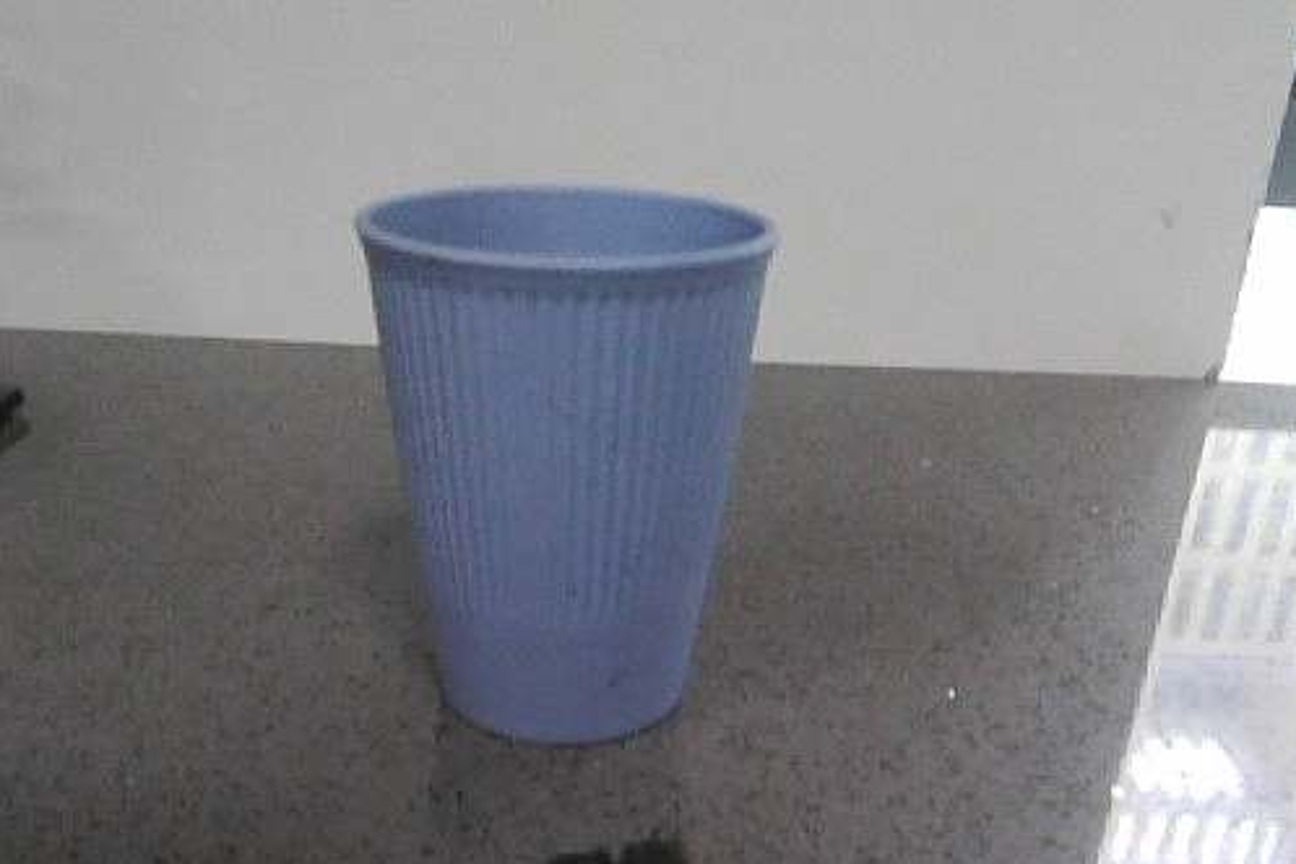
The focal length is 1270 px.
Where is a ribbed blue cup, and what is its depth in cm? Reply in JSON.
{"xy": [566, 459], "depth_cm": 23.6}
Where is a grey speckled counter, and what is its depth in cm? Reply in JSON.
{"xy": [97, 727], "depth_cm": 27.7}
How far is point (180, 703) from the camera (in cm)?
28.6
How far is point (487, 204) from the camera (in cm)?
28.1
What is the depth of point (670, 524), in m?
0.251
